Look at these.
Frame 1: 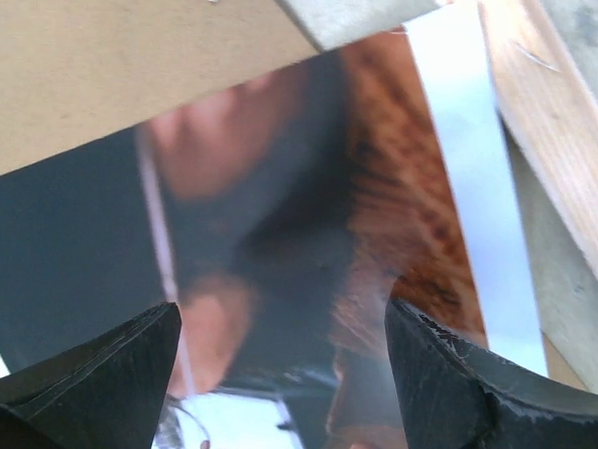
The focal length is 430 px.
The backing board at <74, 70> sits 17 centimeters from the camera.
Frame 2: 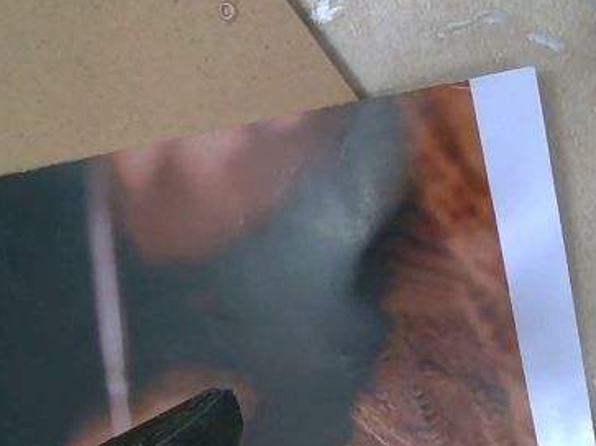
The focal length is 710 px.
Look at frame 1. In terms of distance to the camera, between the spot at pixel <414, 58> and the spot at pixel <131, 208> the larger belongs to the spot at pixel <131, 208>.
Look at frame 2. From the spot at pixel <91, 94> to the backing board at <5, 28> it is 3 centimeters.
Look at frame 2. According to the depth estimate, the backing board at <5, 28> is 21 centimeters from the camera.
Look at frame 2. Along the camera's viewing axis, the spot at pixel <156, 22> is 20 centimeters out.
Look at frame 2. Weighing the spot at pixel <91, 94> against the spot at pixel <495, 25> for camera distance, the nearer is the spot at pixel <495, 25>.
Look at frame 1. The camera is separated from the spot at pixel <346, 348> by 16 centimeters.
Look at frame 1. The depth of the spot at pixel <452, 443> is 8 centimeters.
